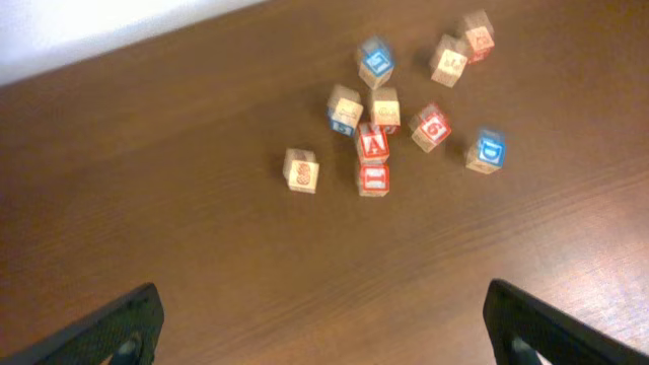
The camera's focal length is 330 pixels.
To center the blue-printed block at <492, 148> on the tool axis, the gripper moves 19.5 cm to the right and 6.1 cm down.
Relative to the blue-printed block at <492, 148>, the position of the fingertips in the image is lower.
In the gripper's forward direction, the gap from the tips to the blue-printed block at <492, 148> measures 29.3 cm.
